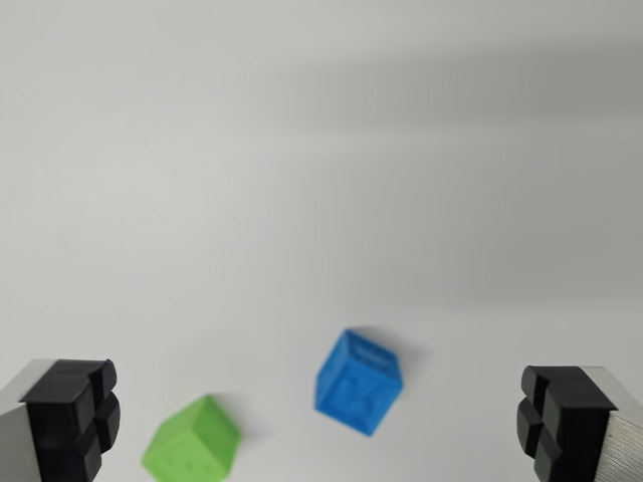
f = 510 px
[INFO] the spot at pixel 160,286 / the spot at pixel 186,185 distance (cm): 9.3
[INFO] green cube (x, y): 191,442
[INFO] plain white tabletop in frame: 1
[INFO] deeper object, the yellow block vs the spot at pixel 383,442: no yellow block in view
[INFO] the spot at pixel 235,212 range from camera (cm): 42.5
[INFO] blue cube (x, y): 359,383
